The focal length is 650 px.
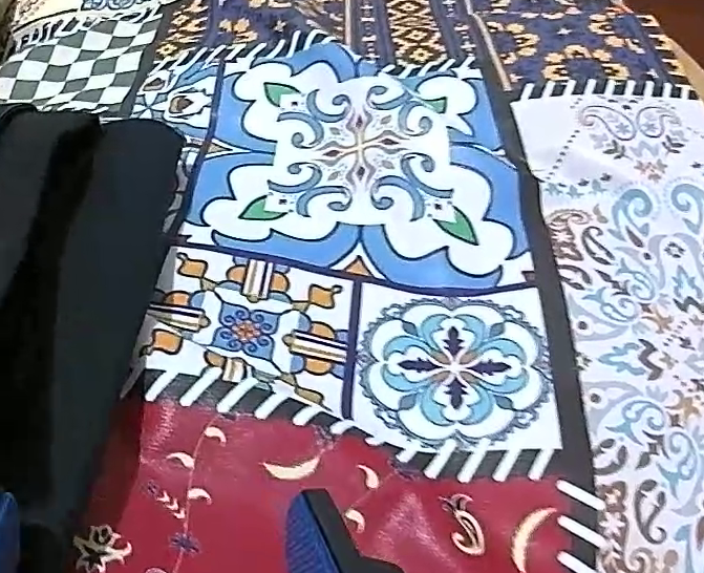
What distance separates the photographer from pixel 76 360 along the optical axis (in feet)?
0.53

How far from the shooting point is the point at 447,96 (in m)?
0.29

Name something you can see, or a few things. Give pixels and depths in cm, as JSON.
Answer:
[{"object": "patchwork bedspread", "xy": [428, 156], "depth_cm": 26.1}]

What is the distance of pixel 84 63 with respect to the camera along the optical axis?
0.32 meters

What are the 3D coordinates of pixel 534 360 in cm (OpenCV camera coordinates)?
(5.9, 2.2, 20.1)

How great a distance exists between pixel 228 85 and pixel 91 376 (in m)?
0.18

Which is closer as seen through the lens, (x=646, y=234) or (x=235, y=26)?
(x=646, y=234)

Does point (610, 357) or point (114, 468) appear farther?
point (610, 357)

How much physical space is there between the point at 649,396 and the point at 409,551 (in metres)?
0.09

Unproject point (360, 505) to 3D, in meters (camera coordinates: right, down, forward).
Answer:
(0.004, 0.054, 0.158)

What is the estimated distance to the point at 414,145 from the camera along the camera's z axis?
26.3 centimetres

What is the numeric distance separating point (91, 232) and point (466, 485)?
5.44 inches

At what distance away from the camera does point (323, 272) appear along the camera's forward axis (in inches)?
8.93

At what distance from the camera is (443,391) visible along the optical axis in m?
0.20

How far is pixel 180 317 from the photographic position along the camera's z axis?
19.7 cm

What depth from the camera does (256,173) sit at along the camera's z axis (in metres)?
0.26

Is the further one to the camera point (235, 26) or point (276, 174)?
point (235, 26)

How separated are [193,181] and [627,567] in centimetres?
20.6
